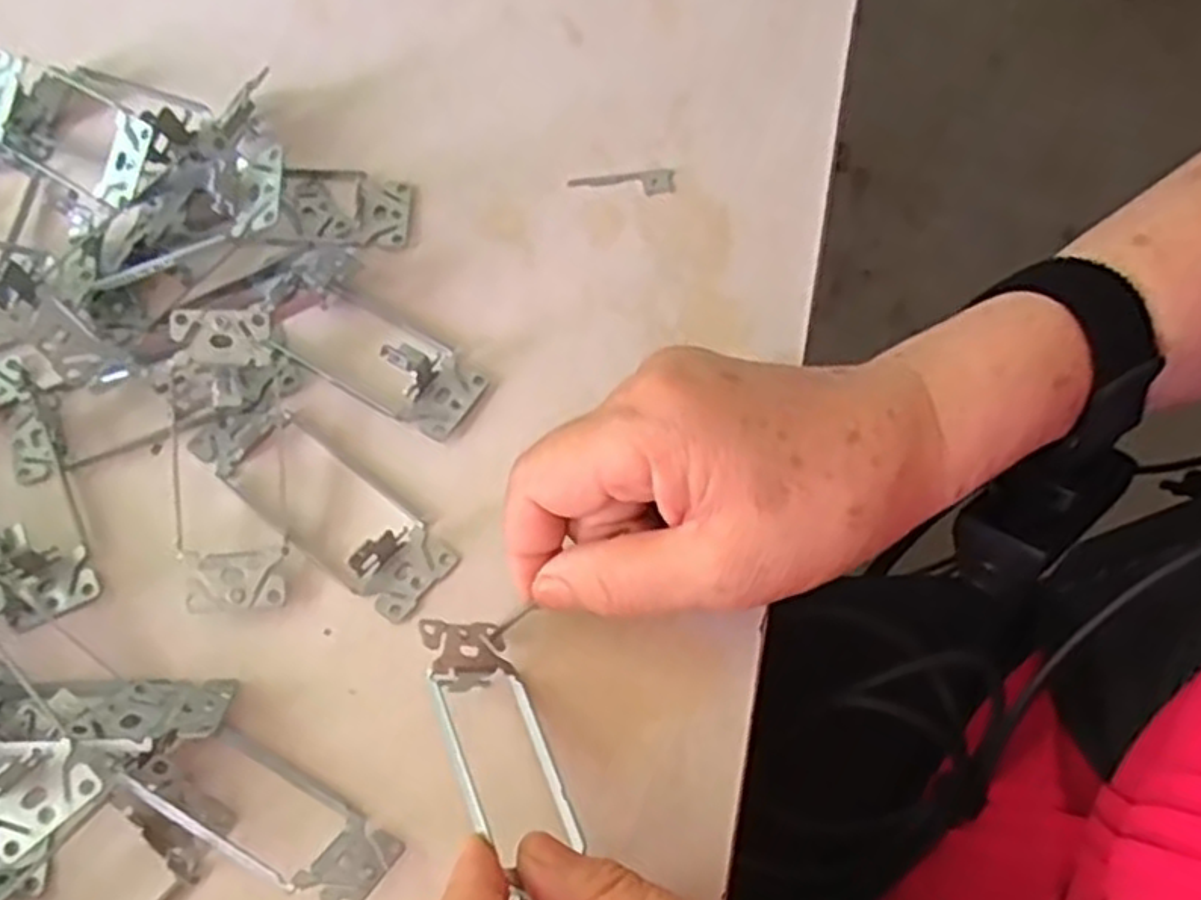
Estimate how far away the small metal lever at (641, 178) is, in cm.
39.0
